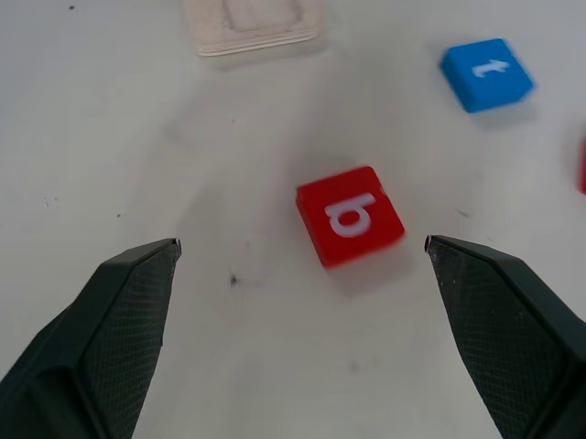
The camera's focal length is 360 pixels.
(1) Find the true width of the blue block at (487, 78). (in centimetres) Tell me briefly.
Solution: From the image, the width of the blue block at (487, 78) is estimated at 3.5 cm.
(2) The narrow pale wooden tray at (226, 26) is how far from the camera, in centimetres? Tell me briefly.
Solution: The narrow pale wooden tray at (226, 26) has a depth from the camera of 18.0 cm.
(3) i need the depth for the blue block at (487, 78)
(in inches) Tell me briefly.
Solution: Measured from the camera, the blue block at (487, 78) is 6.6 in away.
